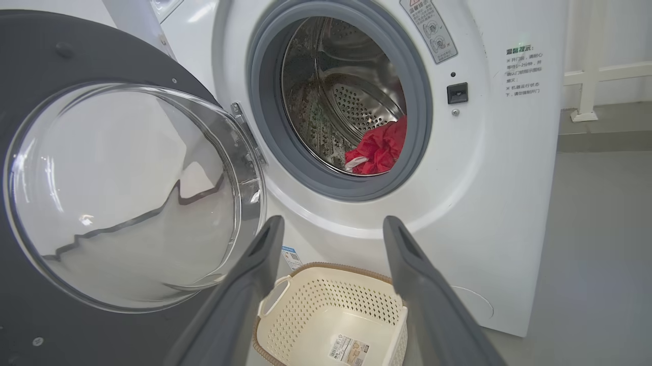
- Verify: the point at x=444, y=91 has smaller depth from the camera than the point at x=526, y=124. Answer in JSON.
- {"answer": false}
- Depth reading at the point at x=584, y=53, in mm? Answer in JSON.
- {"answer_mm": 671}
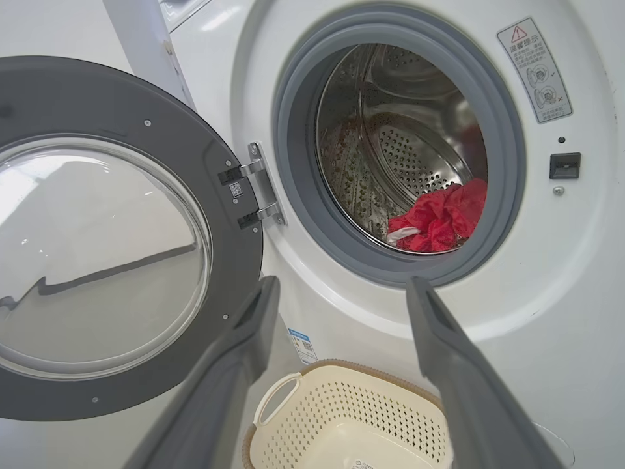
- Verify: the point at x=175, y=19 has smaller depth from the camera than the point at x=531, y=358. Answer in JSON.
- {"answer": false}
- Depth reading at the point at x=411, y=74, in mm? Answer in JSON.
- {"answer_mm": 557}
